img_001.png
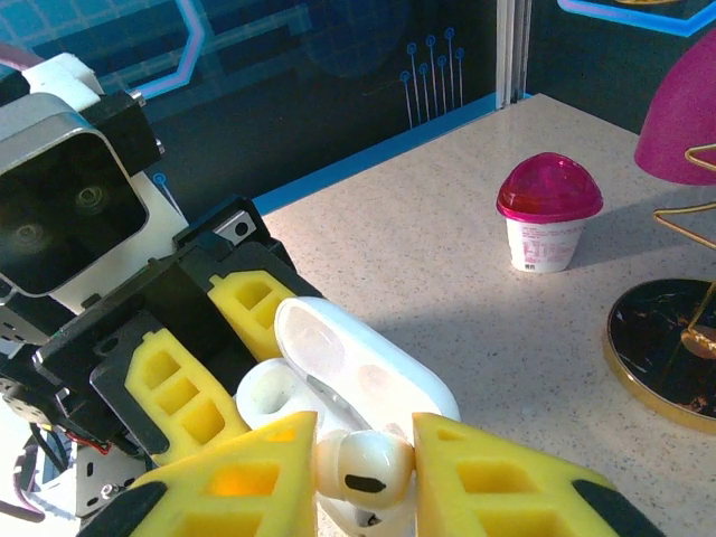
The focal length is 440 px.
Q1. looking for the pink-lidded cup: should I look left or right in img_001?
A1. Right

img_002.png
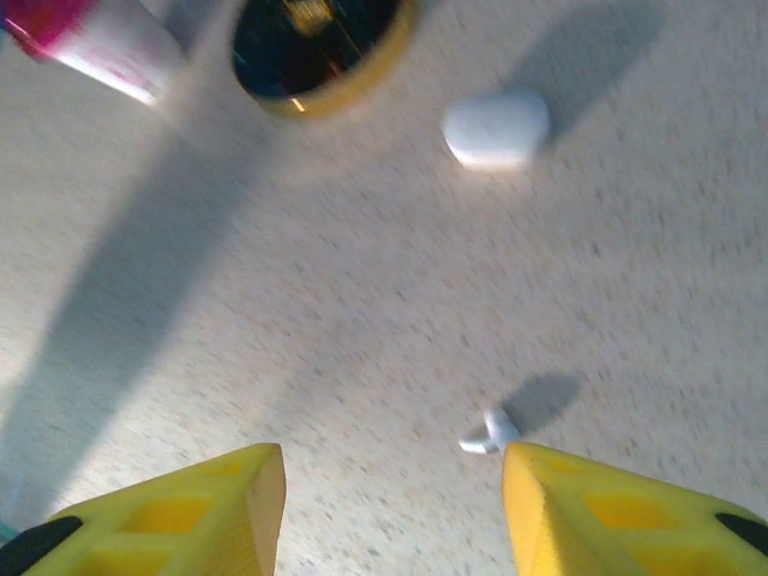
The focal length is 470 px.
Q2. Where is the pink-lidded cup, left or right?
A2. Left

